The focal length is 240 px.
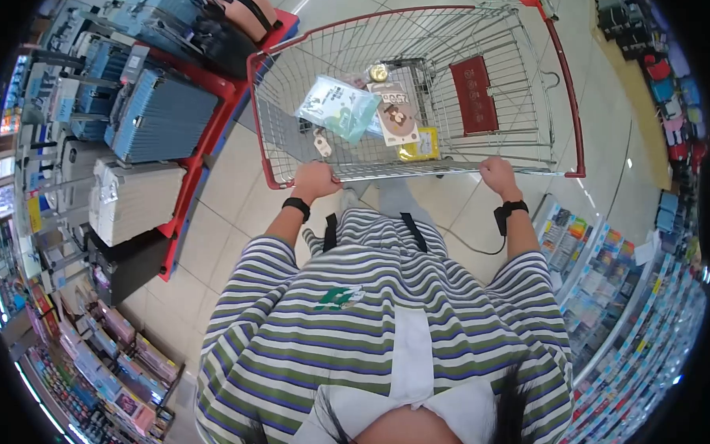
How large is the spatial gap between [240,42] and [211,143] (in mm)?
593

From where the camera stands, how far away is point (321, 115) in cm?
80.4

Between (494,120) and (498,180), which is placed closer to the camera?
(498,180)

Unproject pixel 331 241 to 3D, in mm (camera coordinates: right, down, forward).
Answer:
(-58, 48, 595)

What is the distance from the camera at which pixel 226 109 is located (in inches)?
42.27

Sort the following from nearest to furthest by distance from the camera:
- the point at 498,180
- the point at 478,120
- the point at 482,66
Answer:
the point at 498,180
the point at 482,66
the point at 478,120

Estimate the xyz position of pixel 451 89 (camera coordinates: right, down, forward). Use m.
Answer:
(0.364, -0.488, 0.750)

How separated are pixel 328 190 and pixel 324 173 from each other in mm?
42

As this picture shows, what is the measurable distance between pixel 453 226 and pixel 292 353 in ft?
4.836

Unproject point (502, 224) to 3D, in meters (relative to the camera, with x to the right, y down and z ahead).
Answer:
(0.337, 0.009, 0.477)

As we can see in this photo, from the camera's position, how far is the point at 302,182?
0.539 m

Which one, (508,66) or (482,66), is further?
(482,66)

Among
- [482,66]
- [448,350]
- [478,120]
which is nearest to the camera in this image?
[448,350]

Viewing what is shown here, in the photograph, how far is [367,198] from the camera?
144.3 cm

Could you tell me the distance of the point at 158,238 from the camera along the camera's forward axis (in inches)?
51.02

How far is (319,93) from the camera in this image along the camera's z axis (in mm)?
782

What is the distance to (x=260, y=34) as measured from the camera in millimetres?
906

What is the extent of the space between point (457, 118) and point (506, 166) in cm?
36.5

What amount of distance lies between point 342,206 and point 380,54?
853 millimetres

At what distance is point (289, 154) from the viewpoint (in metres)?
0.888

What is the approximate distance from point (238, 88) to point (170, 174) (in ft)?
1.915

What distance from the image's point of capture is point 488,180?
0.514 meters
